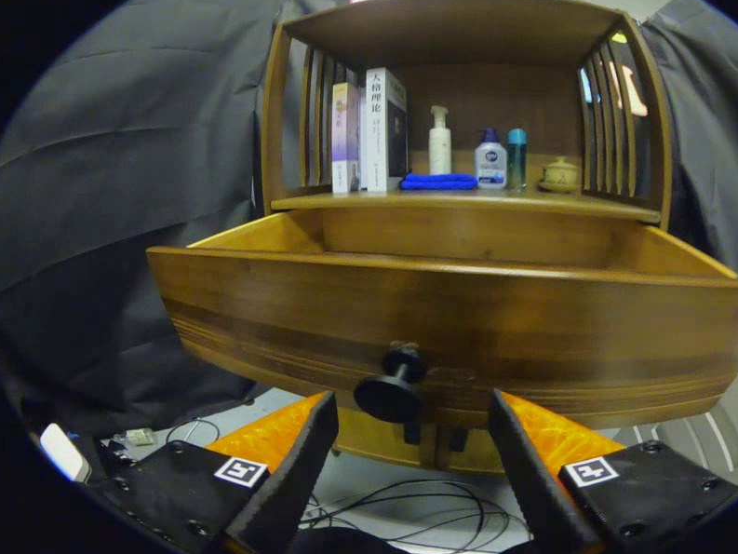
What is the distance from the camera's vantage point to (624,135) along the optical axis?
29.3 cm

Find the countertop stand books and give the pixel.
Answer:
(370, 130)

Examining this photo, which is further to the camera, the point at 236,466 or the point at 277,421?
the point at 277,421

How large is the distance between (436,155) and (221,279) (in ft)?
1.629

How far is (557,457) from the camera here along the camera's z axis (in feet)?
0.239

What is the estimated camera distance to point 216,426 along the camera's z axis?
2.895 ft

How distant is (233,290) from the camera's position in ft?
0.723

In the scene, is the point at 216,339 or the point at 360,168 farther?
the point at 360,168

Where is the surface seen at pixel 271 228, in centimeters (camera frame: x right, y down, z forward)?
(-13.7, -7.5, 40.4)

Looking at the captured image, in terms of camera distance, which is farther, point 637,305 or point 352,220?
point 352,220

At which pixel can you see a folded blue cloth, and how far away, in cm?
[438,181], 50.9 cm

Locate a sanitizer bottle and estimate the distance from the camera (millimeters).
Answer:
(490, 161), 506 millimeters

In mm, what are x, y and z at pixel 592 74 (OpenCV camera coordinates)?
(418, -478, 346)

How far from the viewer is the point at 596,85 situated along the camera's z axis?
1.134 feet

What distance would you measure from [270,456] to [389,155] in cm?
53.3

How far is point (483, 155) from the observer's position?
20.04 inches

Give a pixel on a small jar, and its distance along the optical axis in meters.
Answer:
(559,175), 0.476 meters

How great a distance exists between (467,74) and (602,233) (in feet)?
1.733

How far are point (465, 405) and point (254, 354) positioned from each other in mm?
181

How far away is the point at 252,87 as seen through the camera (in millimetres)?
864

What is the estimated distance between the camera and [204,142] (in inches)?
32.31

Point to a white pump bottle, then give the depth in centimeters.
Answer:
(439, 142), 53.9 centimeters
